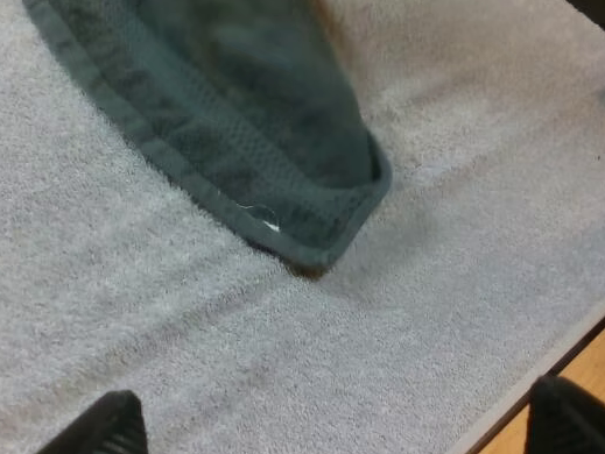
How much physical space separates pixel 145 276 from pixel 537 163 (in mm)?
300

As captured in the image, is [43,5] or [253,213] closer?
[253,213]

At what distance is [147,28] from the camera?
501 millimetres

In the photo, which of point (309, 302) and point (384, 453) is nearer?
point (384, 453)

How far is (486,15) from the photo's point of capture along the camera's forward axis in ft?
2.054

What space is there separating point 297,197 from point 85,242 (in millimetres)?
128

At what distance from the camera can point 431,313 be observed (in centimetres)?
41.3

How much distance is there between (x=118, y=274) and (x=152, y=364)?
56mm

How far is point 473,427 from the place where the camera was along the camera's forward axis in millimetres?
374

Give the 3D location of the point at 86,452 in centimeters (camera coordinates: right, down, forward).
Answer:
(-2.6, 2.7, 8.4)

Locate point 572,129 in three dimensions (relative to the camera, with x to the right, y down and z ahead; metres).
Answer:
(0.210, -0.075, 0.556)

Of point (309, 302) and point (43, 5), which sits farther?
point (43, 5)

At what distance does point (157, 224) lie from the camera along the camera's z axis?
0.405 meters

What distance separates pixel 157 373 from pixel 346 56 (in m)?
0.297

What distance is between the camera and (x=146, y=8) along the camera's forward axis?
505mm

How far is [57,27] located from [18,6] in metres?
0.033

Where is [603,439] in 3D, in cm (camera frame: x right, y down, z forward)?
(3.4, 2.4, 8.1)

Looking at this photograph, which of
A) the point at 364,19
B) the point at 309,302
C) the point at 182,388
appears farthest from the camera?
the point at 364,19

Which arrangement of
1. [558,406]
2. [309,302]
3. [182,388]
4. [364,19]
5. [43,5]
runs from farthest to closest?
[364,19] → [43,5] → [309,302] → [182,388] → [558,406]

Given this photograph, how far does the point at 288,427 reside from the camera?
1.143 ft

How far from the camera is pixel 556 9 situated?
0.662 m

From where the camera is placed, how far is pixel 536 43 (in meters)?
0.619

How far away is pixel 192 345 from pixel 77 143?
149mm
